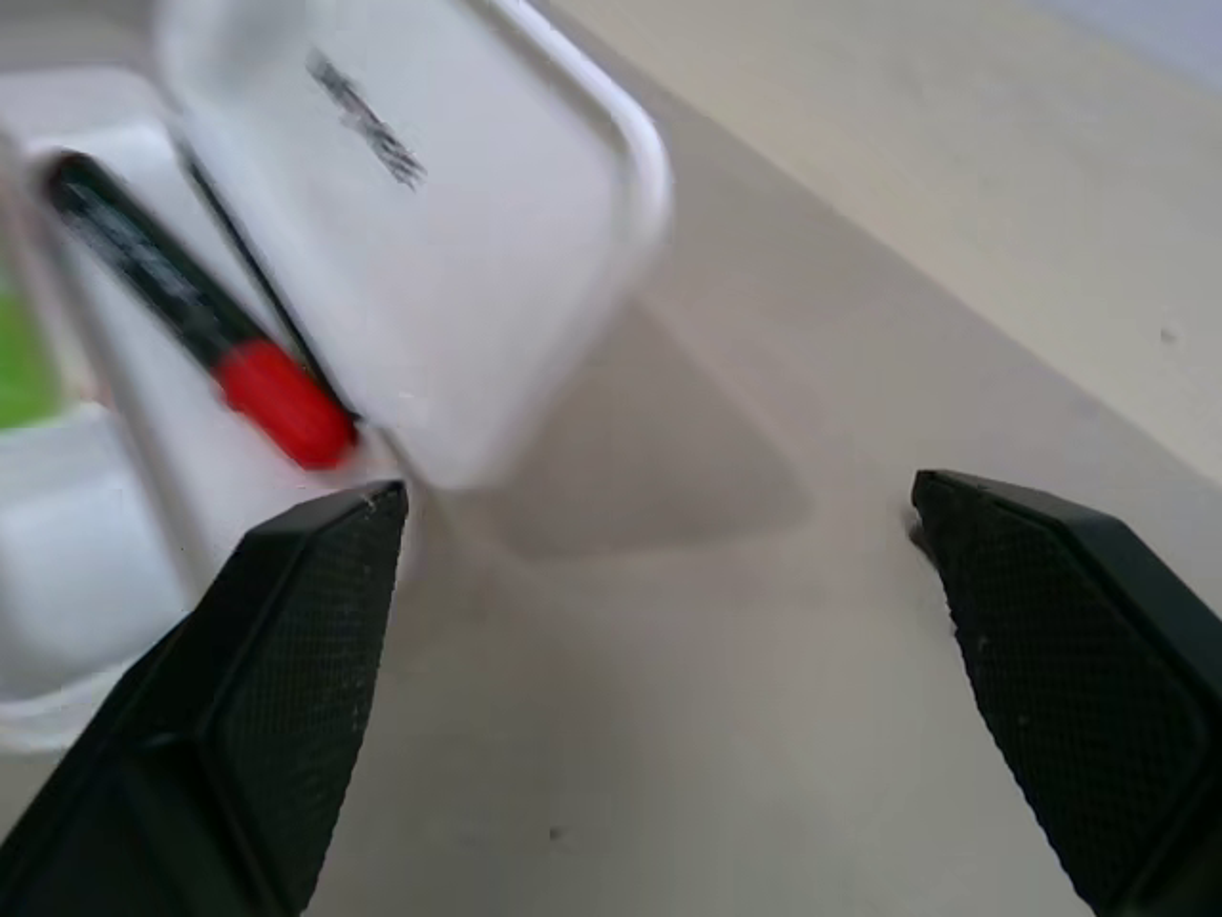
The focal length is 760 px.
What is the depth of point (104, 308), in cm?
20.8
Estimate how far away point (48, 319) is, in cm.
19.3
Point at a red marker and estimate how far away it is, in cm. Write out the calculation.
Pixel: (260, 381)
Edge pixels: (174, 333), (222, 286)
Span in pixels = √((222 - 174)² + (333 - 286)²) = 67 px
True span ≈ 1.7 cm
Distance = focal length × true span / span in pixels = 760 × 1.7 / 67 = 19.3 cm
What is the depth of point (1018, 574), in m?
0.08
